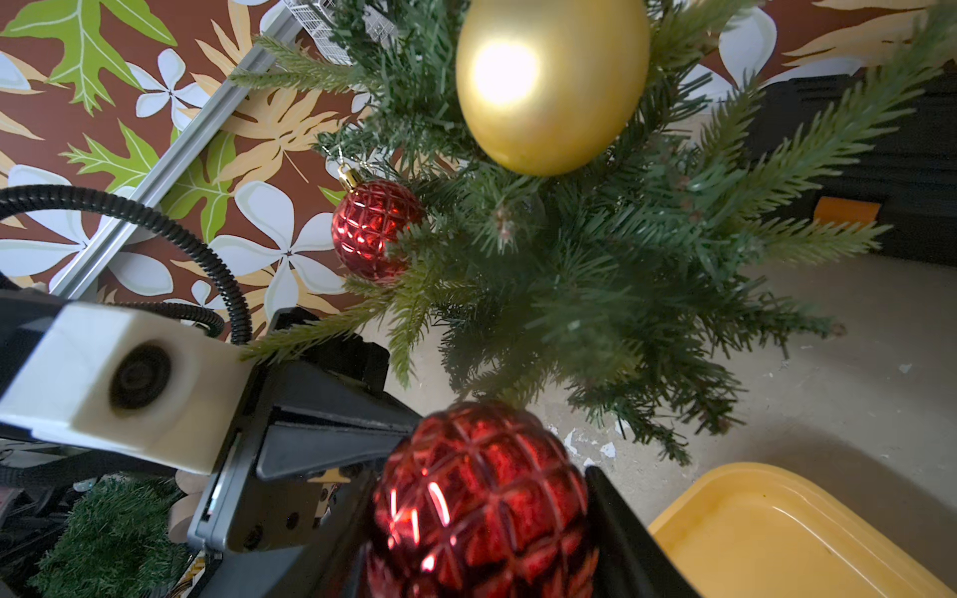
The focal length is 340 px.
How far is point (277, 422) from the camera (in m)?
0.142
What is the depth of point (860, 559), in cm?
22.0
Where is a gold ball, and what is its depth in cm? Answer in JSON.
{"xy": [553, 59], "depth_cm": 8.7}
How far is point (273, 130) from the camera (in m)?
0.594
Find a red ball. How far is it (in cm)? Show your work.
Location: (380, 206)
Opposite edges: (357, 275), (390, 182)
Apparent size = sqrt((390 - 357)**2 + (275 - 182)**2) = 99 px
Physical size ~ 5.1 cm
Depth = focal length * physical size / apparent size = 340 * 5.1 / 99 = 17.5 cm
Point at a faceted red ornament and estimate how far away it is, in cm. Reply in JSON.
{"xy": [480, 499], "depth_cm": 6.7}
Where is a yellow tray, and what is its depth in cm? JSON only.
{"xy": [755, 534], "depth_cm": 25.8}
